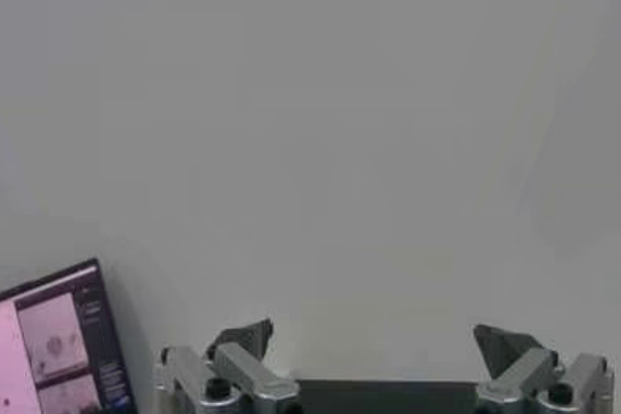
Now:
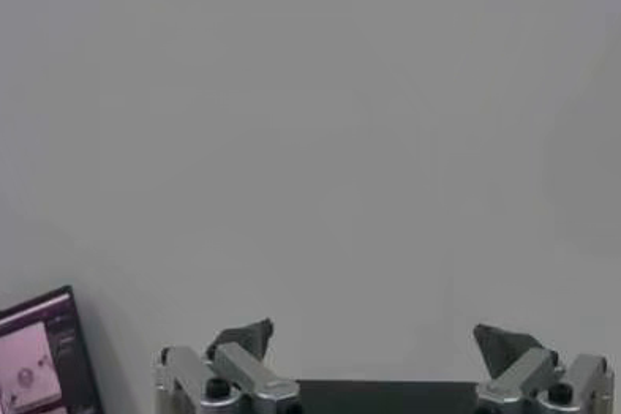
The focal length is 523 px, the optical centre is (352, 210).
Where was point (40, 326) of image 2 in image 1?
[68, 296]
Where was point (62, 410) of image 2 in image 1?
[89, 377]
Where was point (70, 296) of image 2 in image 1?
[96, 268]
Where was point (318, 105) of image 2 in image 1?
[340, 83]
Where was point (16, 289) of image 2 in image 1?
[44, 261]
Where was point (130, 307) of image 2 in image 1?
[154, 280]
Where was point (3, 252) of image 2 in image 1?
[32, 224]
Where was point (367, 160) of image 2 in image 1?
[388, 139]
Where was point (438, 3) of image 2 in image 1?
out of view
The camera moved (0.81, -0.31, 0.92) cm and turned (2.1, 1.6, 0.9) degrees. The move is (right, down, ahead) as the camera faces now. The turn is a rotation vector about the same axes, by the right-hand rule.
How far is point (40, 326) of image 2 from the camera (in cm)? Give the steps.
Match in image 1: (68, 296)
Lens distortion: small
Without the rotation = (68, 296) rotated by (-2.1, -1.6, -0.9) degrees = (48, 322)
Disparity in x = 48 - 40 = 8 px, too small to triangulate
Depth ≈ 80.7 cm
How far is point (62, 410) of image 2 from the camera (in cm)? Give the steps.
Match in image 1: (89, 377)
Lens distortion: small
Without the rotation = (89, 377) rotated by (-2.1, -1.6, -0.9) degrees = (70, 405)
Disparity in x = 70 - 62 = 8 px, too small to triangulate
Depth ≈ 78.9 cm
